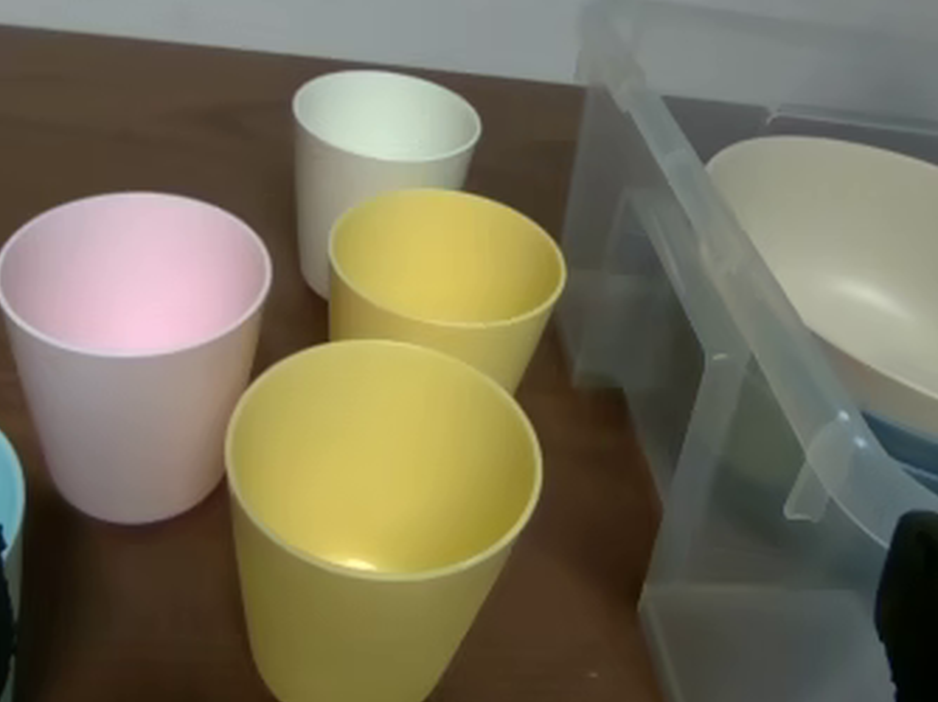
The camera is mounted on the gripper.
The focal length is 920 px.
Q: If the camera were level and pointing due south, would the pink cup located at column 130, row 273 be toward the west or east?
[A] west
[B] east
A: B
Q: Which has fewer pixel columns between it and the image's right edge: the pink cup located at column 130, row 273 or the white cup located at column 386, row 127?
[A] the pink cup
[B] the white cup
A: B
